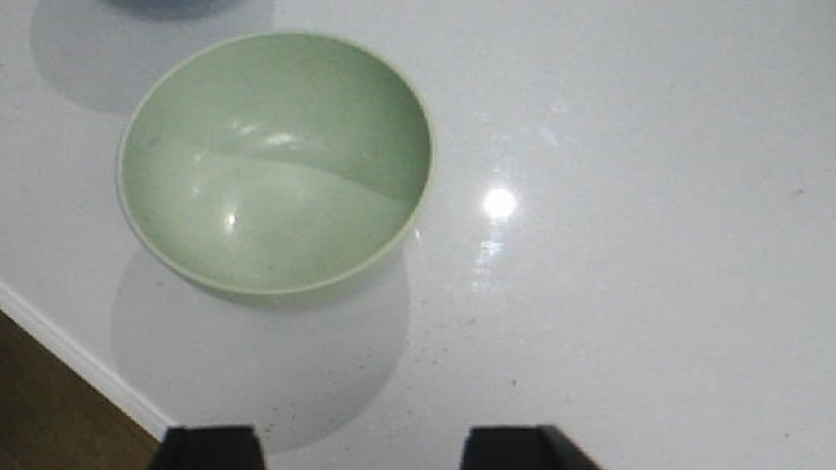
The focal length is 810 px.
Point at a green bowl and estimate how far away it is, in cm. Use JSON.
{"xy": [277, 151], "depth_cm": 40.8}
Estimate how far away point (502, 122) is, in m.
0.413
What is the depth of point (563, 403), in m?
0.343
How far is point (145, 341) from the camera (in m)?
0.364
